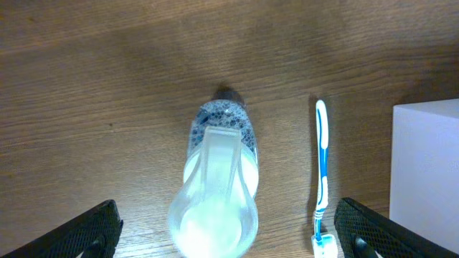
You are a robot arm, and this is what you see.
In the gripper frame, what is the left/right and up/down move toward the blue toothbrush?
(A) 4 inches to the right and 6 inches up
(B) 4 inches to the right and 6 inches down
(C) 4 inches to the left and 6 inches down
(D) 4 inches to the left and 6 inches up
B

Determine the axial distance between the fingertips and the blue toothbrush.
(A) 9 inches
(B) 2 inches
(C) 1 inch
(D) 4 inches
D

